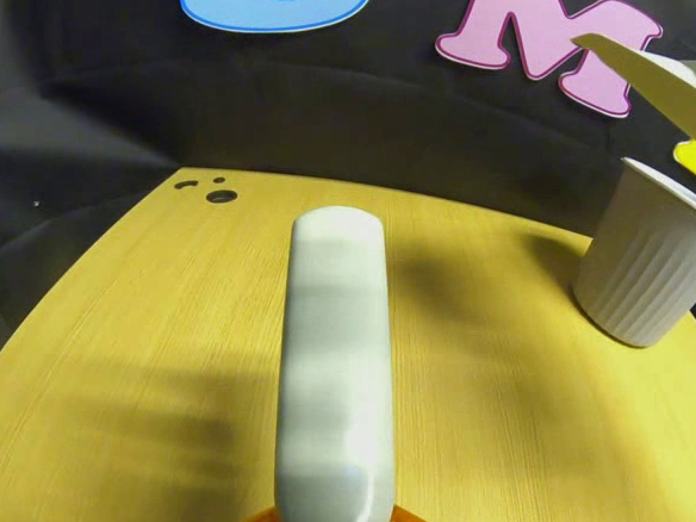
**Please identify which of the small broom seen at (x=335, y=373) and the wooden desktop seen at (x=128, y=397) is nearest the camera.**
small broom

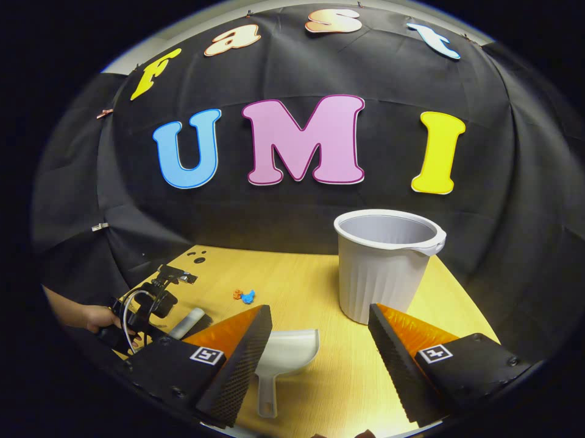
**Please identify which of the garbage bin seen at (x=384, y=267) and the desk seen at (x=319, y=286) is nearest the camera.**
garbage bin

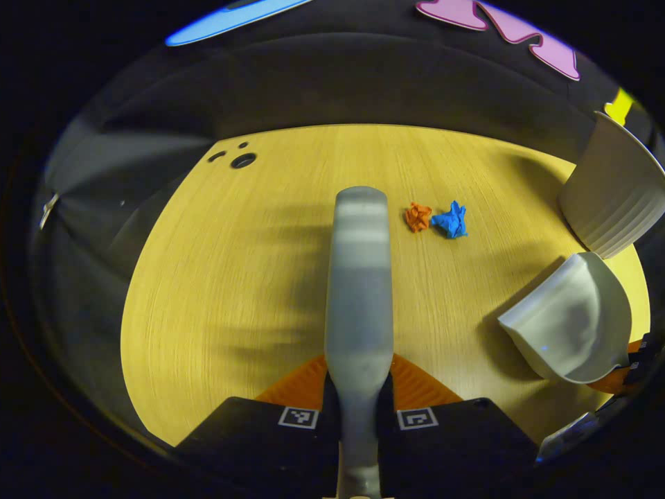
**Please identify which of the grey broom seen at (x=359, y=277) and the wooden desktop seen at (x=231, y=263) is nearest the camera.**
grey broom

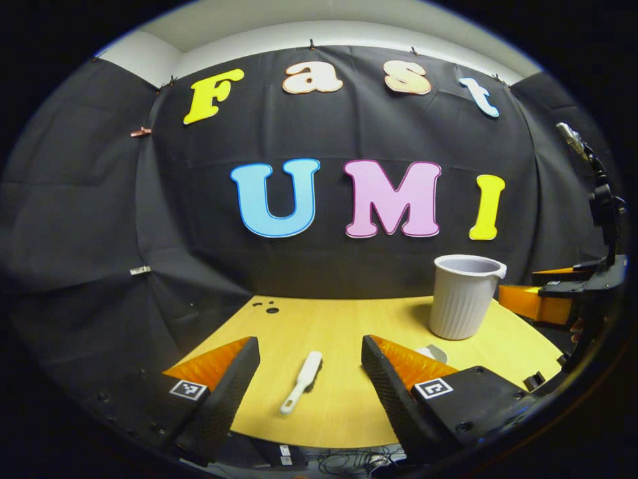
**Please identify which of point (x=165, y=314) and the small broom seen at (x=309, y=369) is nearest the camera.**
small broom seen at (x=309, y=369)

